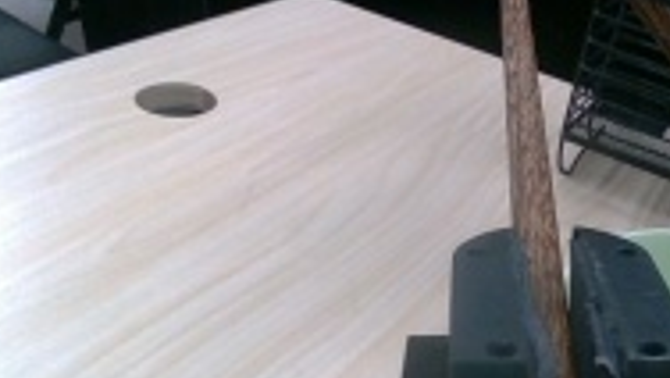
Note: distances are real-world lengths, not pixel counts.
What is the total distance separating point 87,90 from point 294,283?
226mm

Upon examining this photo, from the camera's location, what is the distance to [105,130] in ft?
1.571

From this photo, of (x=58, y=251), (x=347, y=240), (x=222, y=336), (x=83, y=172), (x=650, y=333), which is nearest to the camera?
(x=650, y=333)

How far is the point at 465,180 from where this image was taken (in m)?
0.471

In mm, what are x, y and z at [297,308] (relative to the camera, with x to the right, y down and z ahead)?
(-16, 54, 356)

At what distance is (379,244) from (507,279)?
314 mm

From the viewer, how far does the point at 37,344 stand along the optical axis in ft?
1.073

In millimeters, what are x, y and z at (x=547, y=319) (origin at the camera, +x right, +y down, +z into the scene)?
(25, 15, 89)

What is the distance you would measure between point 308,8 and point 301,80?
5.99 inches

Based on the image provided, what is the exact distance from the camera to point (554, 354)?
86mm

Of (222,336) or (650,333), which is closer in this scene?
(650,333)

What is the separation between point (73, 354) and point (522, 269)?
0.267 m

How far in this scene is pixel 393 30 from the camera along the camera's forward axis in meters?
0.676

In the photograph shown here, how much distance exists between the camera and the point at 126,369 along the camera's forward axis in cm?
31.8

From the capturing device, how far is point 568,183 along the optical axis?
0.479 meters

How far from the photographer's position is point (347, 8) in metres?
0.708

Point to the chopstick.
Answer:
(525, 140)

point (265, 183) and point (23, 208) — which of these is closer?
point (23, 208)
